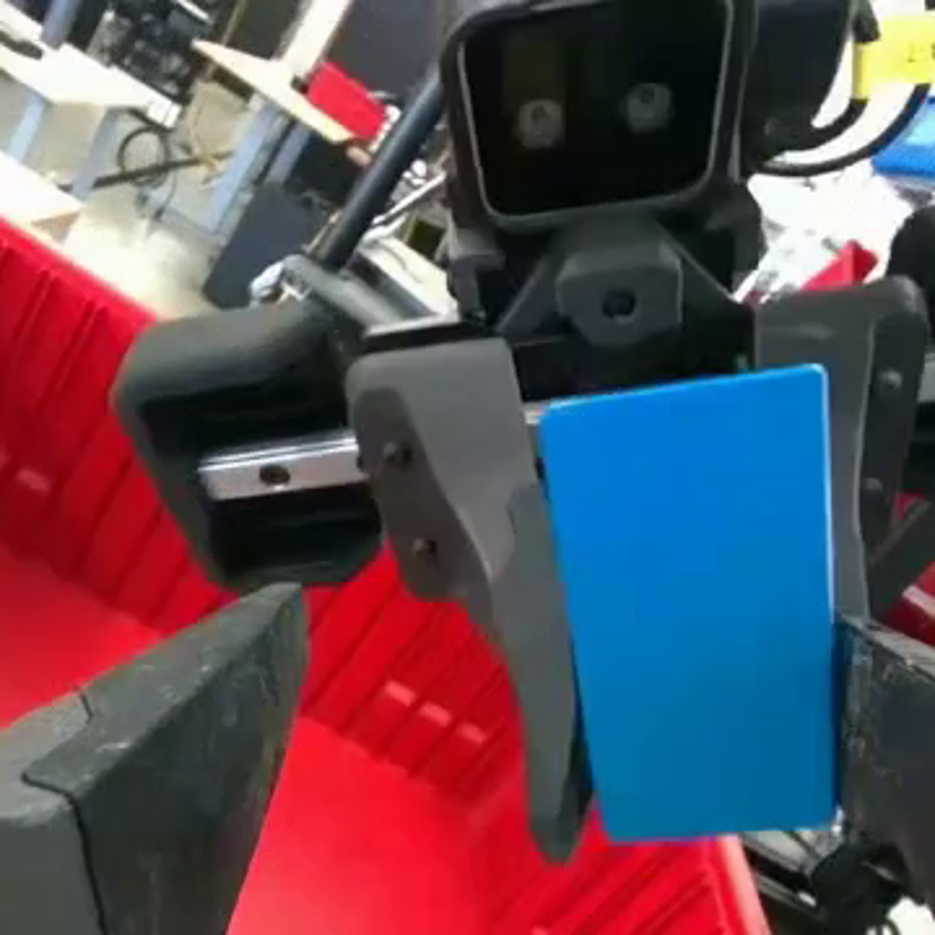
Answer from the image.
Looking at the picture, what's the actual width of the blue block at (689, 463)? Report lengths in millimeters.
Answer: Side to side, the width of the blue block at (689, 463) is about 30 mm.
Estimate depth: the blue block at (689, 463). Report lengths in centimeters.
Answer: From the lens, the blue block at (689, 463) is about 9.4 cm away.
